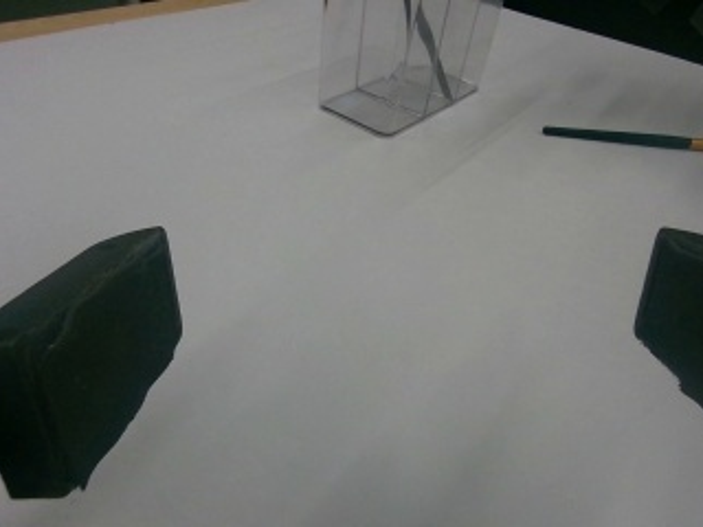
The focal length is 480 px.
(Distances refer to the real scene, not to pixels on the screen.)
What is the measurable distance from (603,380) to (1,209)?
10.31 inches

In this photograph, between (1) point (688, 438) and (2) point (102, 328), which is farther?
(1) point (688, 438)

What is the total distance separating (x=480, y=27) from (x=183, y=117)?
20.2 centimetres

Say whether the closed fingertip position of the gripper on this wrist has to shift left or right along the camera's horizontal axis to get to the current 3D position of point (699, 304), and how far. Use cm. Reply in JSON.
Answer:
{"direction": "right", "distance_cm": 3.9}

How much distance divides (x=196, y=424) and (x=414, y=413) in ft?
0.229

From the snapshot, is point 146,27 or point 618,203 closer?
point 618,203

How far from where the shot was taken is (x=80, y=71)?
1.067 feet

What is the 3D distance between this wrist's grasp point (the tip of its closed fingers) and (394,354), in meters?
0.073

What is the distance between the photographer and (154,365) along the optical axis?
8.1 cm

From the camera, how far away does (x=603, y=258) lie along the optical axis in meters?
0.228

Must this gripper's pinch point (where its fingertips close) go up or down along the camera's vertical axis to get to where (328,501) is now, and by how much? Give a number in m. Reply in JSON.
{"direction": "down", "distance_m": 0.066}

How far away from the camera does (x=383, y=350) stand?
0.178 metres

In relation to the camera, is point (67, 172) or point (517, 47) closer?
point (67, 172)

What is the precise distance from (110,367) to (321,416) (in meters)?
0.097

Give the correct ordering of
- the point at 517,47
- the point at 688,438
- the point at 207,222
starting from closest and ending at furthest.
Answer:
1. the point at 688,438
2. the point at 207,222
3. the point at 517,47

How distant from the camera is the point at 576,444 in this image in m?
0.155

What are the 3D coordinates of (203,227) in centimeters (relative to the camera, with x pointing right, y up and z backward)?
(-6.7, 1.6, -22.0)

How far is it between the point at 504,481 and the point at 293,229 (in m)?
0.137

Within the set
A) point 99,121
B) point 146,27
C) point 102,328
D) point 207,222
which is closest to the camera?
point 102,328

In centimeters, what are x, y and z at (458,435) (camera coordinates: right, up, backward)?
(3.5, -5.6, -15.4)

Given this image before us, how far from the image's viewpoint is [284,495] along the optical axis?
13.7 centimetres

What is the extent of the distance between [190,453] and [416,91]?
24.0cm

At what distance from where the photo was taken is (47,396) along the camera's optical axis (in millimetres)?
58

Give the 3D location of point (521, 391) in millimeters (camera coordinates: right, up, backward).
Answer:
(62, -46, -169)

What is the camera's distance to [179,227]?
0.717 ft

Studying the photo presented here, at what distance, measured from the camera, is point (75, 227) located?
0.700 ft

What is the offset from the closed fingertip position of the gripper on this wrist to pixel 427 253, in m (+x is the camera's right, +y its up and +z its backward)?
(0.020, 0.007, -0.109)
